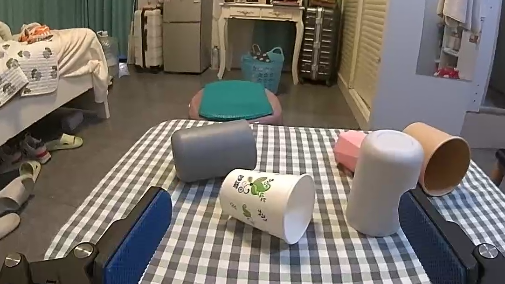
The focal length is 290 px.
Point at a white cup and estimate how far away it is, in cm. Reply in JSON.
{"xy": [277, 204], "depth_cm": 24.3}
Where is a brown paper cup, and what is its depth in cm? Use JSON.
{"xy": [446, 164], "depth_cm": 36.6}
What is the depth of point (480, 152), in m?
1.547
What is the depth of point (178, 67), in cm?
269.1
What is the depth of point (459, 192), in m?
0.341
